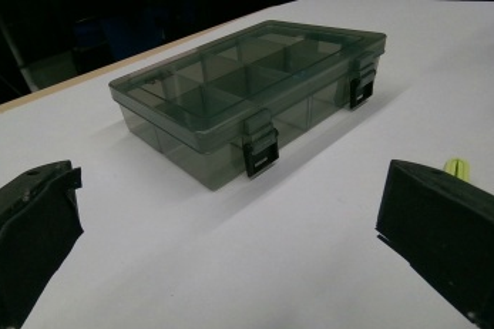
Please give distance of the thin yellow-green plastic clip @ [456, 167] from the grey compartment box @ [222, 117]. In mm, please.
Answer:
135mm
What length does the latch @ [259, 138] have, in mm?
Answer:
38mm
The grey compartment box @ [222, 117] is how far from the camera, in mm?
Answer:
187mm
